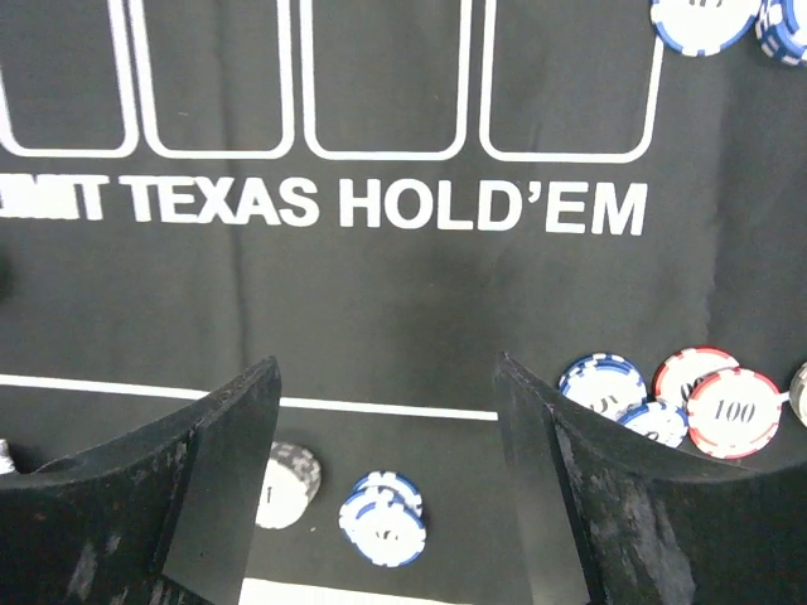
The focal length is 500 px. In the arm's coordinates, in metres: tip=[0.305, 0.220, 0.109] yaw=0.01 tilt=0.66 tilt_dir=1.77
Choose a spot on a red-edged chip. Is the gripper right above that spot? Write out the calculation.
Red-edged chip: at (735, 406)
Spot straight below the gripper: (421, 301)
Offset right in the picture ≈ 0.145 m
Offset up in the picture ≈ -0.044 m
Picture right, in the arm's axes = (cos(yaw), sin(yaw)) = (cos(0.01), sin(0.01)) = (1.000, 0.010)
Picture up, in the arm's axes = (-sin(yaw), cos(yaw)) = (-0.010, 1.000)
Move = offset right × picture right + offset up × picture up = 0.145 × (1.000, 0.010) + (-0.044) × (-0.010, 1.000) = (0.145, -0.043) m
Target = tip + move = (0.305, 0.220) + (0.145, -0.043) = (0.450, 0.177) m
Distance to move = √(0.145² + (-0.043)²) = 0.151 m
Lined up (within 0.02 m)? 0.151 ≥ 0.02, so no
